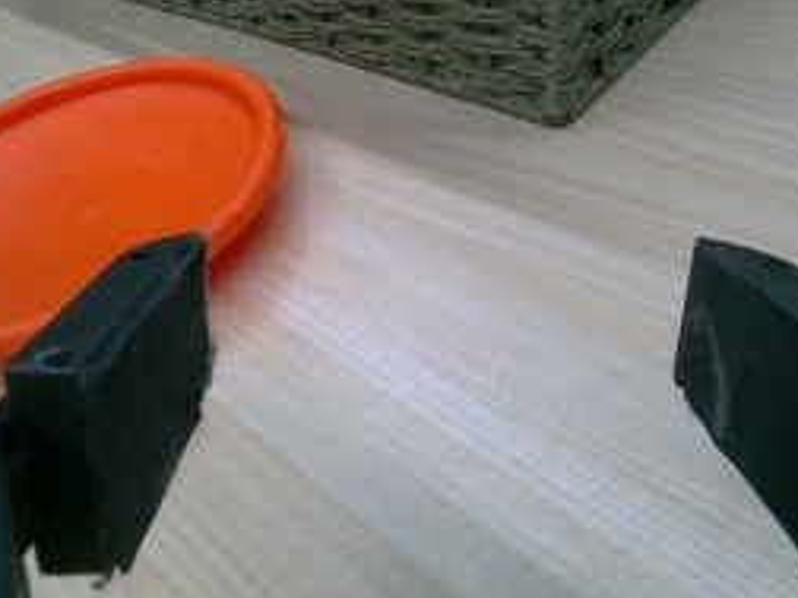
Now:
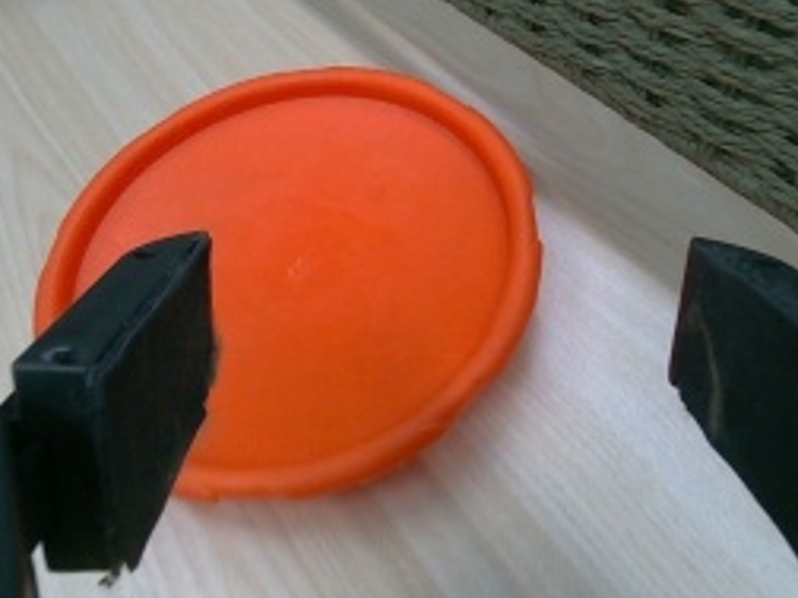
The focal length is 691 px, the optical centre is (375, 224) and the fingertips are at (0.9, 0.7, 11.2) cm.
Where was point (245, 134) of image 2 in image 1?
[42, 128]
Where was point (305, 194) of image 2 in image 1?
[98, 161]
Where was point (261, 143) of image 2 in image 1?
[56, 133]
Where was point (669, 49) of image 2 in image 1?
out of view
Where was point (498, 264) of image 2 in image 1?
[255, 168]
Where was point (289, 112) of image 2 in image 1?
[83, 105]
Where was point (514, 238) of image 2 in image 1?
[265, 147]
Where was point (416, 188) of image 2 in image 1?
[192, 136]
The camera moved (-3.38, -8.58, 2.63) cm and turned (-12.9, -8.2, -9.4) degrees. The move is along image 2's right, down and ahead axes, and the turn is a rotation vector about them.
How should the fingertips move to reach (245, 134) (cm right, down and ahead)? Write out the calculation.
In image 1: (42, 128)
Lens distortion: small
Without the rotation = (42, 128) rotated by (12.9, 8.2, 9.4) degrees = (172, -75)
Disparity in y = -75 − 134 = -209 px
Pixels from centre = -75 − 224 = -299 px
Depth = (focal length × move down − pixels from centre × move ahead) ÷ disparity = (691 × (-8.58) − (-299) × 2.63) ÷ (-209) = (-5928.78 − (-786.37)) ÷ (-209) = -5142.41 ÷ (-209) = 24.6 cm
Right of the camera = (x − centre x) × depth ÷ focal length = (245 − 375) × 24.6 ÷ 691 = -4.6 cm
Down from the camera = (y − centre y) × depth ÷ focal length = (134 − 224) × 24.6 ÷ 691 = -3.2 cm
Offset = (right, down, depth) − fingertips = (-4.6, -3.2, 24.6) − (0.9, 0.7, 11.2) = (-5.5, -3.9, 13.4) cm
Between the fingers? no
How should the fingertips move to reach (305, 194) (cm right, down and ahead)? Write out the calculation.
In image 1: (98, 161)
Lens distortion: small
Without the rotation = (98, 161) rotated by (12.9, 8.2, 9.4) degrees = (222, -33)
Disparity in y = -33 − 194 = -227 px
Pixels from centre = -33 − 224 = -257 px
Depth = (focal length × move down − pixels from centre × move ahead) ÷ disparity = (691 × (-8.58) − (-257) × 2.63) ÷ (-227) = (-5928.78 − (-675.91)) ÷ (-227) = -5252.87 ÷ (-227) = 23.1 cm
Right of the camera = (x − centre x) × depth ÷ focal length = (305 − 375) × 23.1 ÷ 691 = -2.3 cm
Down from the camera = (y − centre y) × depth ÷ focal length = (194 − 224) × 23.1 ÷ 691 = -1.0 cm
Offset = (right, down, depth) − fingertips = (-2.3, -1.0, 23.1) − (0.9, 0.7, 11.2) = (-3.2, -1.7, 11.9) cm
Between the fingers? no
